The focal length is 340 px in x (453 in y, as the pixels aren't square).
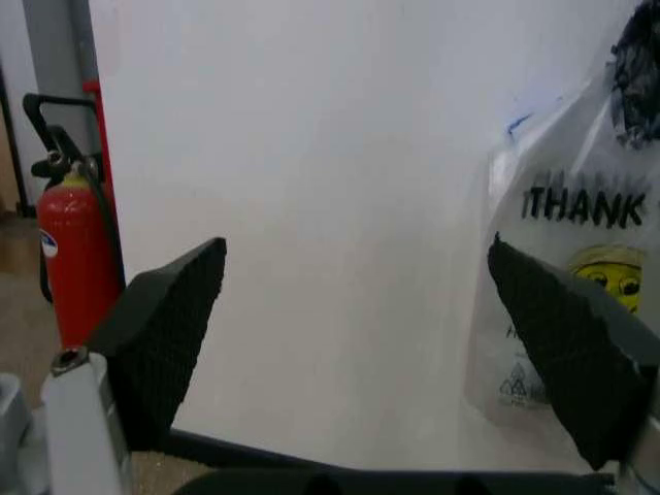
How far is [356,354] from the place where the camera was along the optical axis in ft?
1.85

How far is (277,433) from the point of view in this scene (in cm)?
62.8

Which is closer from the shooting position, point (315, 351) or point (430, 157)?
point (430, 157)

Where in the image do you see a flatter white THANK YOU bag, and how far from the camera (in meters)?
[559,233], 0.437 meters

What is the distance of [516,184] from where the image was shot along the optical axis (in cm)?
41.2

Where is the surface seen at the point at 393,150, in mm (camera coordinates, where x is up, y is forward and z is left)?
(108, 486, -96)

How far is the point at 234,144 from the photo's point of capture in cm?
52.9

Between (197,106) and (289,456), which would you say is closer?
(197,106)

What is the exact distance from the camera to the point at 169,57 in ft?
1.71

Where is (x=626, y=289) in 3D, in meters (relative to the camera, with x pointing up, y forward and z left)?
(-0.039, 0.427, -0.386)

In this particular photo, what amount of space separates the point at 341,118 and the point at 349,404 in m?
0.36

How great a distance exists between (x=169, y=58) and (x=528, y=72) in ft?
1.70

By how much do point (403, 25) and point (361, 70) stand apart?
0.230 ft

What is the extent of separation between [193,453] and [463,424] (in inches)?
20.49

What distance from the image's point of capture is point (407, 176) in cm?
49.0

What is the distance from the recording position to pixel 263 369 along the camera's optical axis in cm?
60.5

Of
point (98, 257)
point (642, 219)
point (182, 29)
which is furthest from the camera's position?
point (98, 257)

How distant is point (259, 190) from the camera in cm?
53.7
